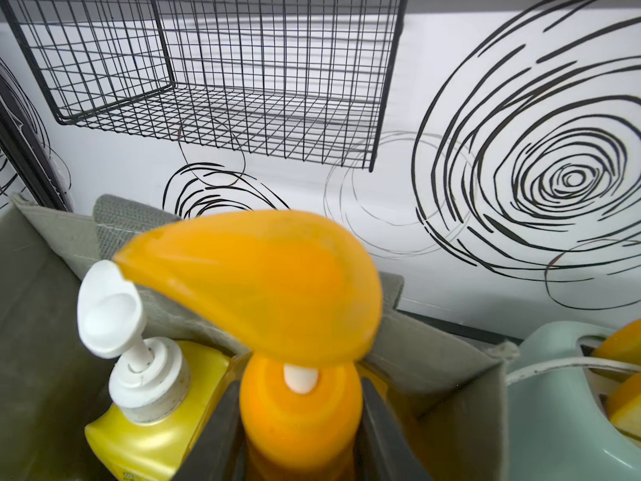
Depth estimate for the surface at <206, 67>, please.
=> around 32.3 centimeters
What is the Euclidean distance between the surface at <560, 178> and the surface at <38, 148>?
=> around 88.0 centimeters
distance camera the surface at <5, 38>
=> around 38.9 centimeters
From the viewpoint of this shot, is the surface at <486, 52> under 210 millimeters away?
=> nope
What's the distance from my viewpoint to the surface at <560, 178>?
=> around 33.2 centimeters
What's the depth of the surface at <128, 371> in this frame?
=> around 12.2 centimeters
